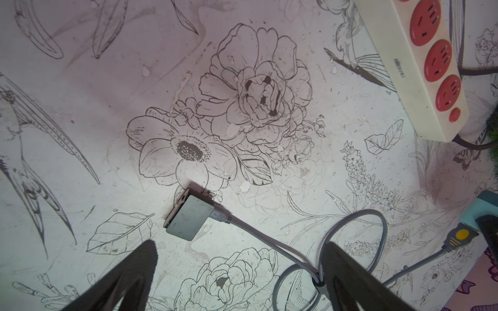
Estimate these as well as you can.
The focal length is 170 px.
| finger alignment to the cream power strip at (408,33) | 6 inches right, 4 inches up |
| axial distance tip to the cream power strip at (408,33) | 5 inches |
